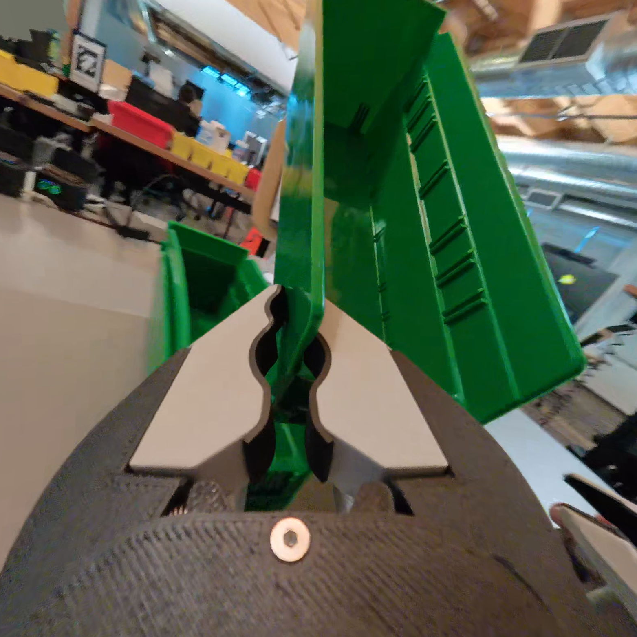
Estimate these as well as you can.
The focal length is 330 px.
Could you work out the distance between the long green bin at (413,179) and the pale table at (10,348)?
0.363 meters
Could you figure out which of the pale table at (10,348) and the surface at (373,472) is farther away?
The pale table at (10,348) is farther.
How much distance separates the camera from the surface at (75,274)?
Its depth is about 0.415 meters.
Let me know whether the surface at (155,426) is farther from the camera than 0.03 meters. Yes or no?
yes
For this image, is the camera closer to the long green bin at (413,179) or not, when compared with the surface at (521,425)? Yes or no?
yes
